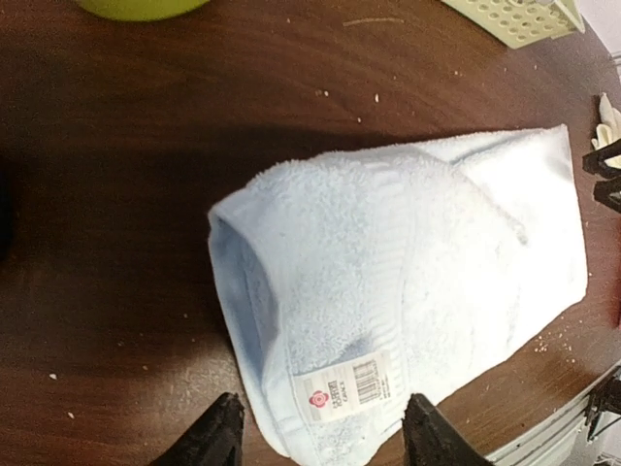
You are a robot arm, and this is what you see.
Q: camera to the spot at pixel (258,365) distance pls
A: ~13.8 cm
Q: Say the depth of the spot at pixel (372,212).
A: ~13.6 cm
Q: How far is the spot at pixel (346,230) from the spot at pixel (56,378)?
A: ~15.8 cm
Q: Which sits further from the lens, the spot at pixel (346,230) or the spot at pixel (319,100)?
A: the spot at pixel (319,100)
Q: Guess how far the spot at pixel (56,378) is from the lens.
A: ~11.5 cm
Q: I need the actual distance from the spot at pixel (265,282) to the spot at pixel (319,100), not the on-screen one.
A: ~10.6 cm
